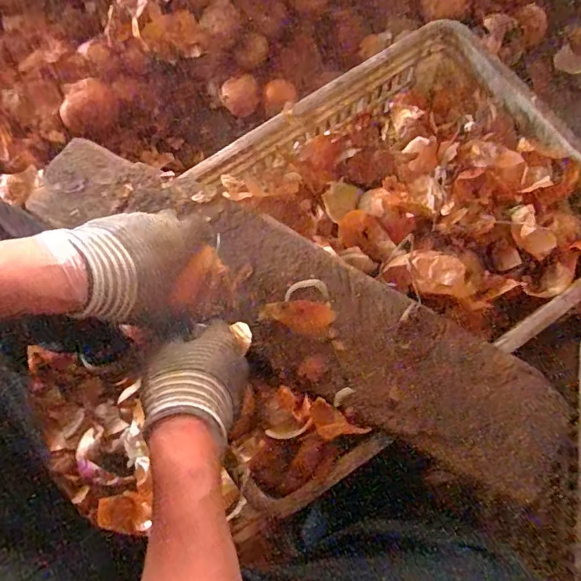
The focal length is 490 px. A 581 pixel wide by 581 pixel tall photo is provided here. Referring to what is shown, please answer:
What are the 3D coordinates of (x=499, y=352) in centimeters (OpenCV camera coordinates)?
(20.7, 6.2, 47.9)

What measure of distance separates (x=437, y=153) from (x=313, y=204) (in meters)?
0.153

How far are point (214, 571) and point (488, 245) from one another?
0.416 m

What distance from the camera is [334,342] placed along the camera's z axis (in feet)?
1.598

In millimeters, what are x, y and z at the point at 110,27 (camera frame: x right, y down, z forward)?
(-311, -456, 866)

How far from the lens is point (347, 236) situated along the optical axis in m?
0.563

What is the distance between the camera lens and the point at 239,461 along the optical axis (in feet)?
1.555

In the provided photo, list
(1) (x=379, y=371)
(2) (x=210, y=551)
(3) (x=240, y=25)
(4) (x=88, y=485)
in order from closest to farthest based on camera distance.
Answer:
(2) (x=210, y=551) → (1) (x=379, y=371) → (4) (x=88, y=485) → (3) (x=240, y=25)

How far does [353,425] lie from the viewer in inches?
18.05

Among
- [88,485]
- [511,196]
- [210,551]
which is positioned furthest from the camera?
[88,485]

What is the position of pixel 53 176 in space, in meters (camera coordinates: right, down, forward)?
(-0.261, -0.125, 0.551)

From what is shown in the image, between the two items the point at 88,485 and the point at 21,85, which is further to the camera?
the point at 21,85

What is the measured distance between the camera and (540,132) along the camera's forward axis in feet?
1.833

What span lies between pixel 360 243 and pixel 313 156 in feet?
0.474

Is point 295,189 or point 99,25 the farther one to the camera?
point 99,25

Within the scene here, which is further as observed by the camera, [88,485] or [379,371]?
[88,485]

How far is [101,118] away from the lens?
0.870 meters

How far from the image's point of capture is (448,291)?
500 millimetres

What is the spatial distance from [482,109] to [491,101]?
0.042 ft

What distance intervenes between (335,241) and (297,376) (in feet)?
0.552

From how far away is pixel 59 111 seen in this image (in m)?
0.854

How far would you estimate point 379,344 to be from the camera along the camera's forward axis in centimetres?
48.5

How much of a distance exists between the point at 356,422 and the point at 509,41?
75.0 centimetres
